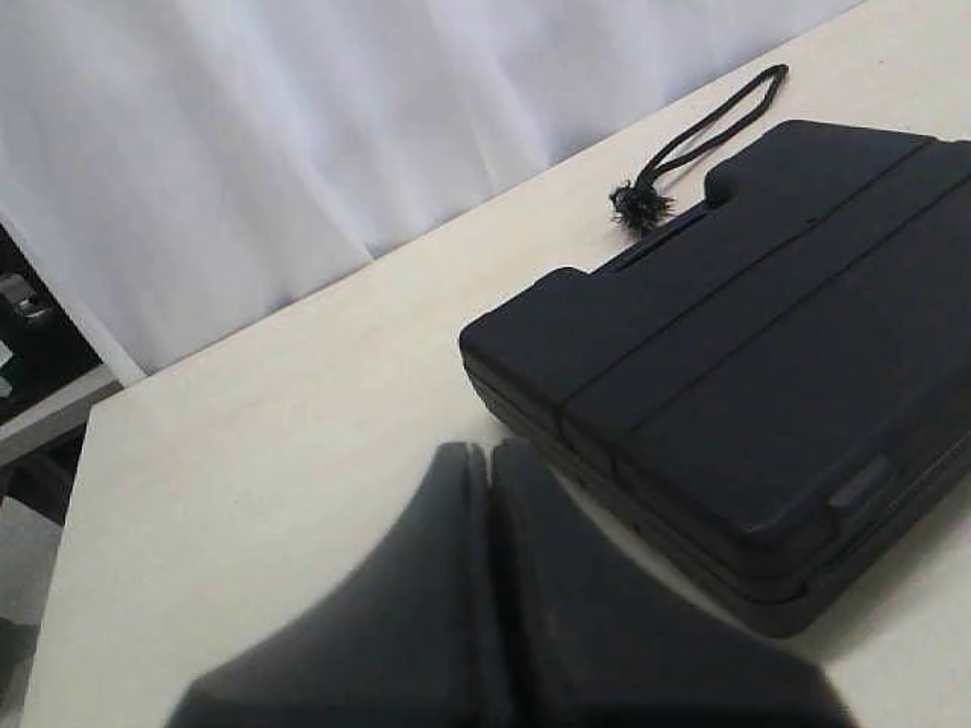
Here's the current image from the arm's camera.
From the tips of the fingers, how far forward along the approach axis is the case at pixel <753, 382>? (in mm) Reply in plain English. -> In the pointing direction, the distance still to close between the jaws and the case at pixel <753, 382> is 160 millimetres.
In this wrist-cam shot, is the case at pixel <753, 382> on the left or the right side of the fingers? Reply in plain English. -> In this image, the case at pixel <753, 382> sits on the gripper's right.
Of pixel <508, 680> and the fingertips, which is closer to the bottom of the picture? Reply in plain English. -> Pixel <508, 680> is nearer the bottom of the picture than the fingertips.
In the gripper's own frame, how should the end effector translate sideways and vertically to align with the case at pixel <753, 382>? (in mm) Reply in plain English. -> The in-plane displacement from the gripper axis to the case at pixel <753, 382> amounts to 102 millimetres to the right and 48 millimetres down.
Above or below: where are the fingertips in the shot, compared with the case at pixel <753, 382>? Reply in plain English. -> In the shot, the fingertips are below the case at pixel <753, 382>.
